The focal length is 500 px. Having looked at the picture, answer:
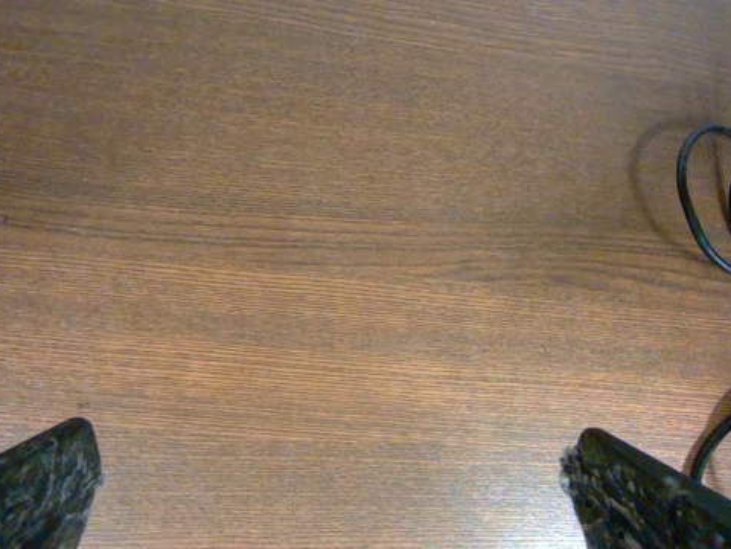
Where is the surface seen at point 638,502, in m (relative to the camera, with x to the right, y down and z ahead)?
(0.043, 0.036, 0.079)

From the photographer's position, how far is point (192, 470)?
26.7 cm

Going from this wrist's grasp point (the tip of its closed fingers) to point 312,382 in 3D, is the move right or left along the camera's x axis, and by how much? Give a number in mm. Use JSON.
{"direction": "left", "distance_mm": 26}

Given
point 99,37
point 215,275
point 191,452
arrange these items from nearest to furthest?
1. point 191,452
2. point 215,275
3. point 99,37

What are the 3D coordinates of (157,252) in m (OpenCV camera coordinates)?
(-0.125, -0.013, 0.292)

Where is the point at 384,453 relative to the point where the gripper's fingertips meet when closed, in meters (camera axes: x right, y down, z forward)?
(0.016, 0.069, 0.190)

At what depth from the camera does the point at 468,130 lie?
346 mm

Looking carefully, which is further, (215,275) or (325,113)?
(325,113)

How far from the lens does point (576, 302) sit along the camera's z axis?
1.073 ft

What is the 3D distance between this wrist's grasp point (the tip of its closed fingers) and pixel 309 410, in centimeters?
19.6

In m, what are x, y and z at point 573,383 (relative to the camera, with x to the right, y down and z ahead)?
(0.130, 0.068, 0.313)

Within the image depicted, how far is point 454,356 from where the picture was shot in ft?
1.00

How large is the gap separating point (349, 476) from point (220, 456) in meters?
0.07

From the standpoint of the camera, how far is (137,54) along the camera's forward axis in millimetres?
321

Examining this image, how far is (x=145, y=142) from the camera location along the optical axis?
0.31 m

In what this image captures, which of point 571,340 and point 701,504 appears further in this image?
point 571,340

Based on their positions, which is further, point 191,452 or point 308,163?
point 308,163

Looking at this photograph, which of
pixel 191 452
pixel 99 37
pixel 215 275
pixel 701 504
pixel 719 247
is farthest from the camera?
pixel 719 247

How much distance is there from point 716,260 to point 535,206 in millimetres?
126

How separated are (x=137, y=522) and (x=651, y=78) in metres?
0.46

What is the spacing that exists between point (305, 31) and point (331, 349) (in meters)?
0.22

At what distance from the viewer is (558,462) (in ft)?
0.98

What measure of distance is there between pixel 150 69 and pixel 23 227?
0.13 m

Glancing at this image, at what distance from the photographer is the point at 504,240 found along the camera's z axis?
33.0 centimetres

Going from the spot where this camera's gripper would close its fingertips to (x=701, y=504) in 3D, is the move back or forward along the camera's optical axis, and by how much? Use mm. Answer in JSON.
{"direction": "back", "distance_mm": 27}

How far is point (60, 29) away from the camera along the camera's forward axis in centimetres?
31.6

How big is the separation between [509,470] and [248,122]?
0.27m
